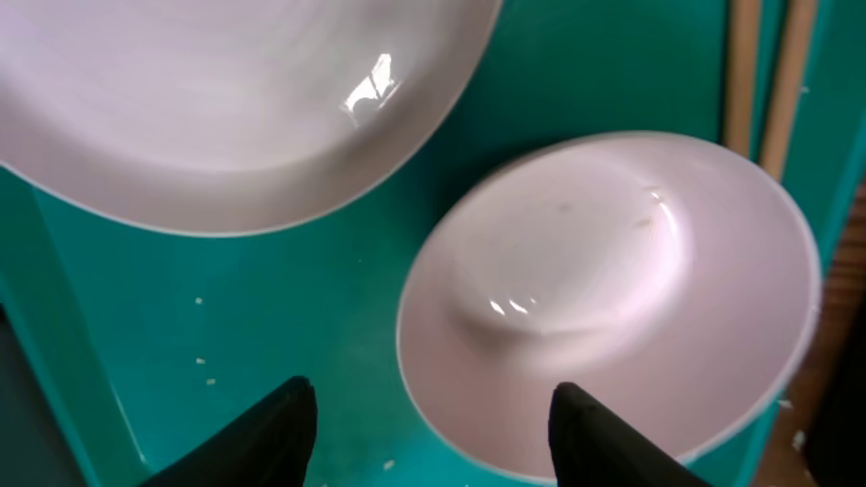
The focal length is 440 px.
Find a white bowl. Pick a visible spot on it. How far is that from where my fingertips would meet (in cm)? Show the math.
Where the fingertips would meet: pixel (430, 400), depth ≈ 9.5 cm
White bowl: pixel (609, 298), depth ≈ 17.5 cm
Ahead = object depth - fingertip depth = 17.5 - 9.5 = 8.0 cm
Right of the fingertips ≈ 7.1 cm
Down from the fingertips ≈ -1.2 cm
Distance = √(ahead² + right² + down²) = √(8.0² + 7.1² + (-1.2)²) = 10.8 cm
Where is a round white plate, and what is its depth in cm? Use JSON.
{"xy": [232, 95], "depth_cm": 14.5}
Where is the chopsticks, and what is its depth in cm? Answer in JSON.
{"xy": [742, 68], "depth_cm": 14.1}
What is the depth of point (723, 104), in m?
0.148
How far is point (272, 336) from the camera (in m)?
0.186
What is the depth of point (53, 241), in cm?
16.8
